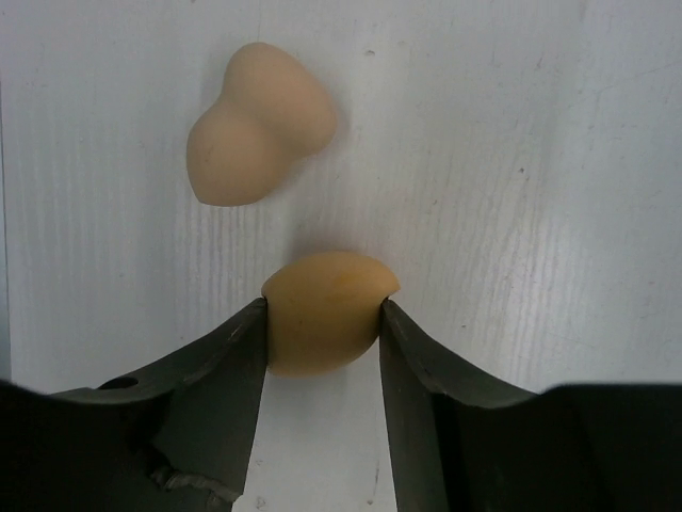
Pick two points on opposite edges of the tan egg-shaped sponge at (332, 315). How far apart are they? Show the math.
Real span ≈ 4.0 cm
Opposite edges: (327, 252), (337, 367)
Apparent span = sqrt((337 - 327)^2 + (367 - 252)^2) = 115 px
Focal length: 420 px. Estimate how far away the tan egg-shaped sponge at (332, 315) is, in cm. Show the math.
Depth = focal length * real span / apparent span = 420 * 4.0 / 115 = 14.6 cm
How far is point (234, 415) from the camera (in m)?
0.10
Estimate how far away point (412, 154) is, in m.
0.16
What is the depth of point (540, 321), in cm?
16.9
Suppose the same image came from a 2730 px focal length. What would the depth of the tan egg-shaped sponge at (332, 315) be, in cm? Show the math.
Depth = focal length * real span / apparent span = 2730 * 4.0 / 115 = 95.0 cm
